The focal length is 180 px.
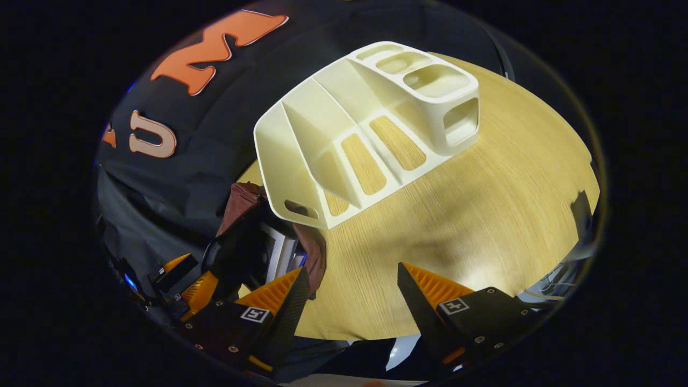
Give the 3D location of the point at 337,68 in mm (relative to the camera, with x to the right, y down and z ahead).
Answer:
(-15, -273, 236)

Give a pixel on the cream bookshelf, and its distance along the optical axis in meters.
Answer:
(365,123), 0.359 meters

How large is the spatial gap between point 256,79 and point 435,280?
588 millimetres

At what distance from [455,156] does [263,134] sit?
365mm

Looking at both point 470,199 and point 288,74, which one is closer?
point 470,199

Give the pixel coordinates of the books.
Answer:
(282,253)

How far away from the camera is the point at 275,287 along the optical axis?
0.103 meters

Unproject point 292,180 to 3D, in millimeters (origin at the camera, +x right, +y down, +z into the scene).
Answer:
(-102, -39, 322)

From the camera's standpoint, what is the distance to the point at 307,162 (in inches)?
8.88

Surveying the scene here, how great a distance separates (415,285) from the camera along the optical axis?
10.0cm

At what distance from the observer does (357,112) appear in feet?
1.099

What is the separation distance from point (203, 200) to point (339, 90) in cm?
83.3

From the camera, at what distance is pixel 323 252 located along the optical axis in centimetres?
31.4

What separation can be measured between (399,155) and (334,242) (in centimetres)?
21.9

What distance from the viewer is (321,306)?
11.36 inches

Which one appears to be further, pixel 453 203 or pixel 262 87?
pixel 262 87

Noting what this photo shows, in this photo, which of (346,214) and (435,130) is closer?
(435,130)

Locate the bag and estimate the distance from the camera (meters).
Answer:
(244, 201), 0.399 meters

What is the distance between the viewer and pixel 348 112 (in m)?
0.331

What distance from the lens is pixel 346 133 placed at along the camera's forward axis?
38.0 centimetres
